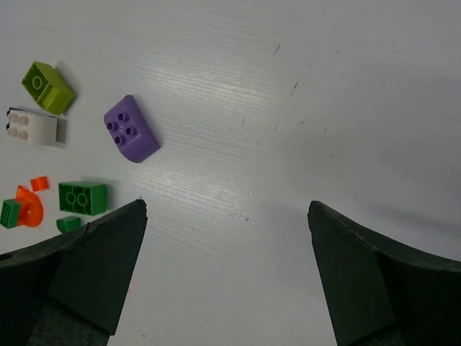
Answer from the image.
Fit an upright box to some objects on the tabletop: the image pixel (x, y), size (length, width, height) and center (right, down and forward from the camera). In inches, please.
purple toy block: [130, 131], [2.3, 1.4, 0.9], [-3.8, -1.7, 11.1] in

